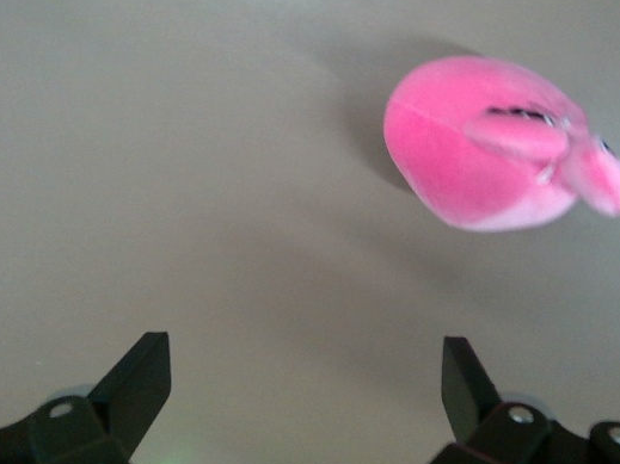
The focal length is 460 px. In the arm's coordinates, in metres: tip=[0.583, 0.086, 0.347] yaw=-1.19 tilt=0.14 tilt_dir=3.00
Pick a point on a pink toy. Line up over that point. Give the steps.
Pink toy: pixel (490, 143)
Going straight down, the gripper lands at: (348, 183)
Offset right in the image ~ 0.105 m
Offset up in the image ~ 0.058 m
Image right, in the arm's axes = (cos(yaw), sin(yaw)) = (cos(-1.19), sin(-1.19)) = (0.372, -0.928)
Image up, in the arm's axes = (-sin(yaw), cos(yaw)) = (0.928, 0.372)
Move = offset right * image right + offset up * image up = 0.105 * (0.372, -0.928) + 0.058 * (0.928, 0.372) = (0.093, -0.076) m
New position = tip + move = (0.583, 0.086) + (0.093, -0.076) = (0.676, 0.010) m
Distance to move = sqrt(0.093**2 + (-0.076)**2) = 0.120 m
Lined up to begin with (within 0.02 m)? 0.120 >= 0.02, so no
